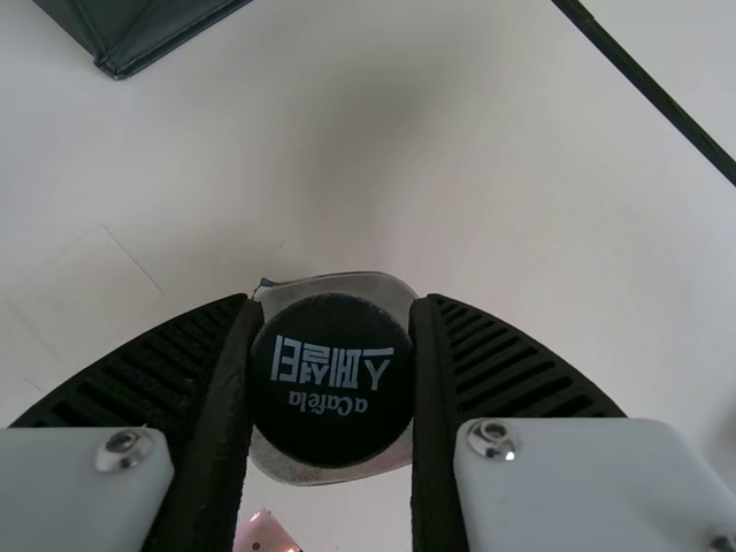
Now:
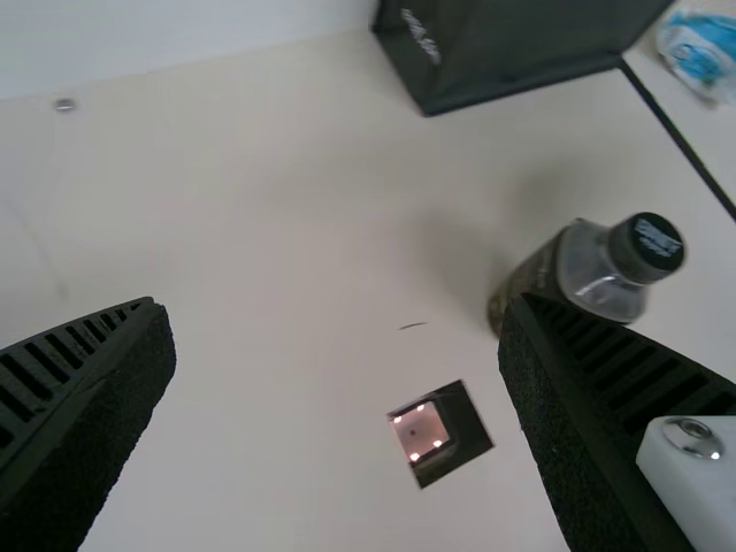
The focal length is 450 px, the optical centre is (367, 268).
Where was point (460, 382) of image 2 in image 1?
[270, 513]
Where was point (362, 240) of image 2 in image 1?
[54, 335]
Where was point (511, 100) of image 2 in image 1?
out of view
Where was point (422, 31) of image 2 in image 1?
out of view
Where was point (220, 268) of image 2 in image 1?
out of view
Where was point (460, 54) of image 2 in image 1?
out of view
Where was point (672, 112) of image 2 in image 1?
out of view
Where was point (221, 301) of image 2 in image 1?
out of view
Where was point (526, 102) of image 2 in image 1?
out of view
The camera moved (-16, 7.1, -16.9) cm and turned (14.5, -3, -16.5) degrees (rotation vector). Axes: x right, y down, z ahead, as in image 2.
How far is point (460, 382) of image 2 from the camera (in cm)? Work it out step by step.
Match in image 1: (270, 513)
Lens distortion: small
Without the rotation = (270, 513) rotated by (-14.5, 3, 16.5) degrees = (184, 636)
Shift in x = 184 - 460 = -276 px
Pixels from centre = 184 - 367 = -183 px
Depth = (focal length * move right - pixels from centre * move ahead) / shift = (450 * (-16) - (-183) * (-16.9)) / (-276) = (-7200 - 3092.7) / (-276) = -10292.7 / (-276) = 37.3 cm
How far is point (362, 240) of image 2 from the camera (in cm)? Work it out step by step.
Match in image 1: (54, 335)
Lens distortion: small
Without the rotation = (54, 335) rotated by (-14.5, 3, 16.5) degrees = (52, 359)
Shift in x = 52 - 362 = -310 px
Pixels from centre = 52 - 367 = -315 px
Depth = (focal length * move right - pixels from centre * move ahead) / shift = (450 * (-16) - (-315) * (-16.9)) / (-310) = (-7200 - 5323.5) / (-310) = -12523.5 / (-310) = 40.4 cm
